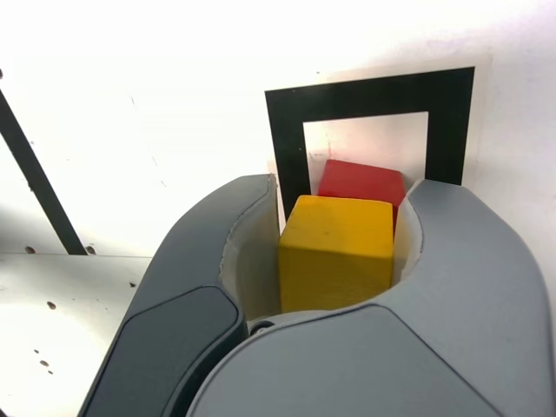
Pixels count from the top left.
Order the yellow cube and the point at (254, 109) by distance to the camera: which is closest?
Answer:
The yellow cube
